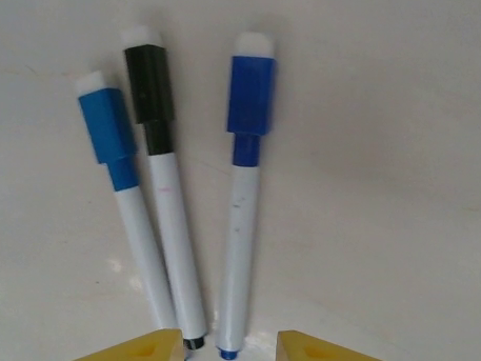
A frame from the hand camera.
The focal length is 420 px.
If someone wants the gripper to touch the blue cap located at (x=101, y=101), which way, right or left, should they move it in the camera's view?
Left.
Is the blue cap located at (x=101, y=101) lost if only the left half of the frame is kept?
No.
